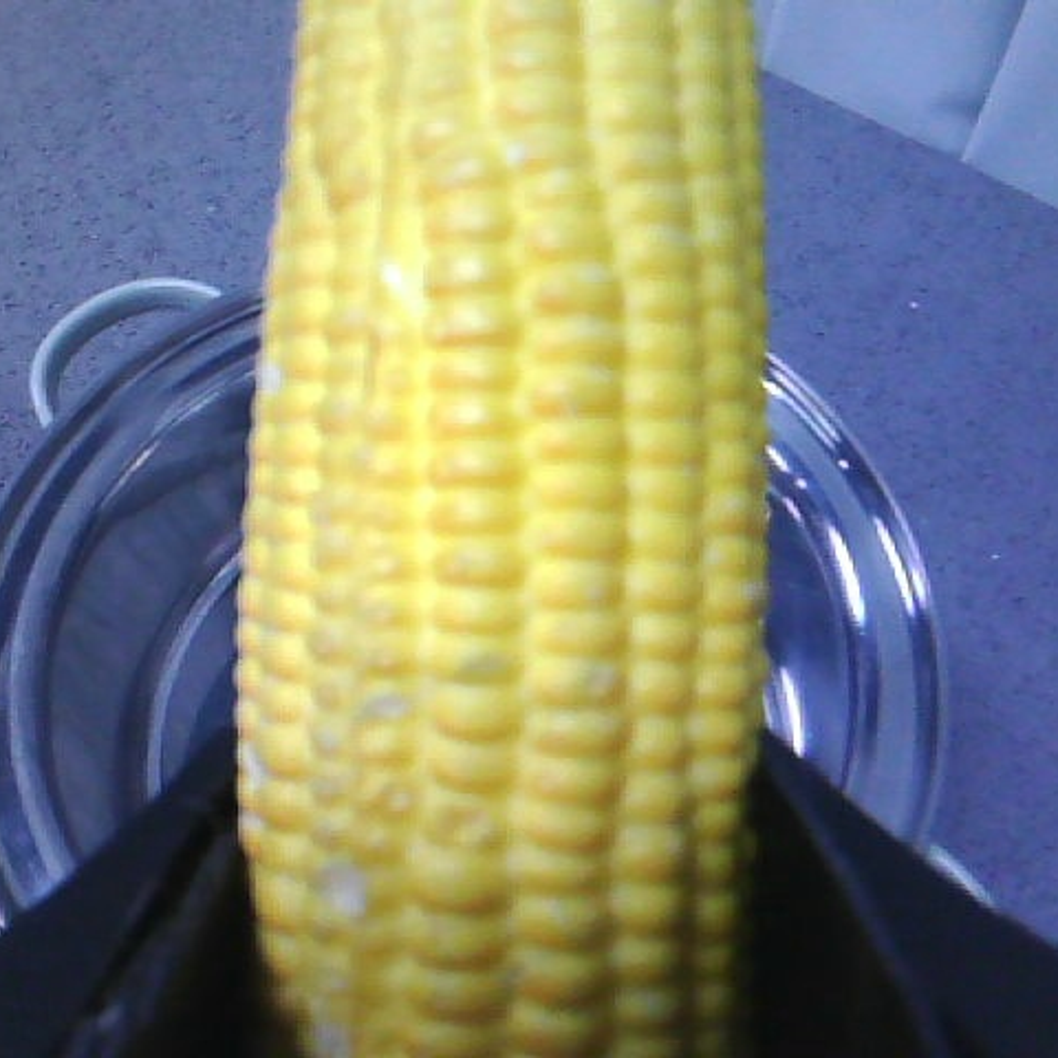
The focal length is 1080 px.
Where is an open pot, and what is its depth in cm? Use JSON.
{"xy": [54, 640], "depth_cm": 27.3}
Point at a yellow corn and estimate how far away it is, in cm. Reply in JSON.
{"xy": [505, 508], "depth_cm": 8.1}
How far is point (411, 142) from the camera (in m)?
0.085
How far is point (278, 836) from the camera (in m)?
0.086
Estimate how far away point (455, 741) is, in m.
0.079
